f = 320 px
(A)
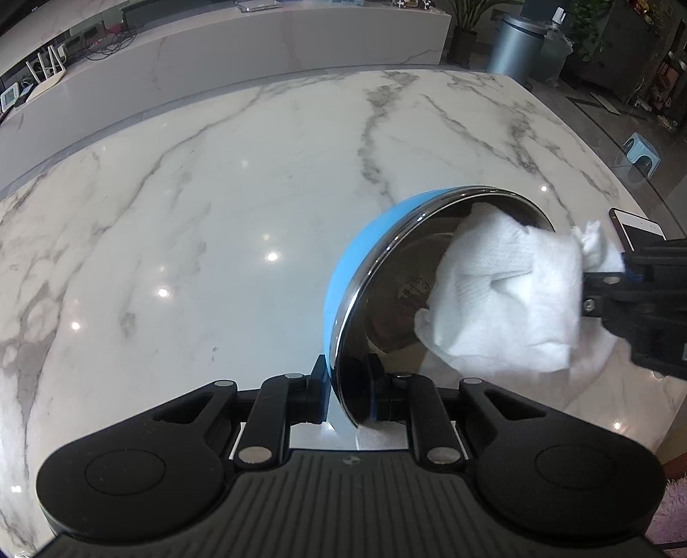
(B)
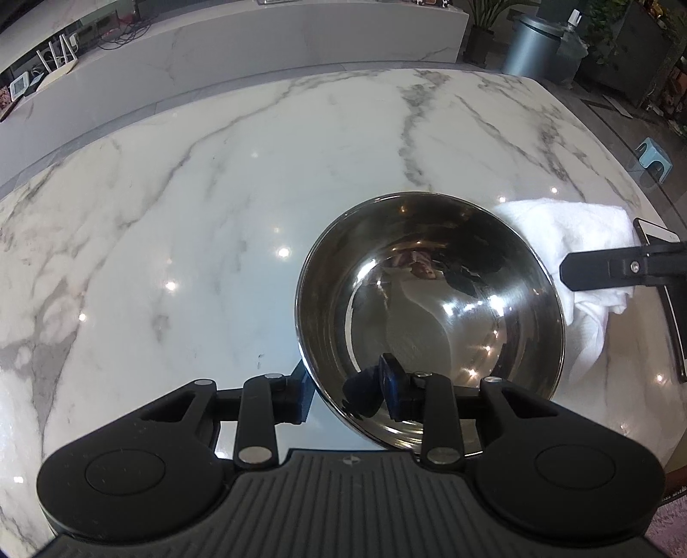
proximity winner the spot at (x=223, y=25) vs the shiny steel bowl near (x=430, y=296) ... the shiny steel bowl near (x=430, y=296)
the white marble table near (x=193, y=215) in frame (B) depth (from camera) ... 22.8 centimetres
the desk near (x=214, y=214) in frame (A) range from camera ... 23.8 centimetres
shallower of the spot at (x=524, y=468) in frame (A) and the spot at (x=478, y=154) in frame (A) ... the spot at (x=524, y=468) in frame (A)
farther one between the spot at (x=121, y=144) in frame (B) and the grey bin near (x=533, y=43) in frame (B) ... the grey bin near (x=533, y=43) in frame (B)
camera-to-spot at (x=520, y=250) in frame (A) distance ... 11.0 centimetres
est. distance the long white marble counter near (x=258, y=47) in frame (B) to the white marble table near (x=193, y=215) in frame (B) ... 114.7 centimetres
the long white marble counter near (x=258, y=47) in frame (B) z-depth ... 94.8 centimetres
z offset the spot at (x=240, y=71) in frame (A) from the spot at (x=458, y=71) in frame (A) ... 59.3 centimetres
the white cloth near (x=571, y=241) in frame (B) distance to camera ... 12.9 centimetres
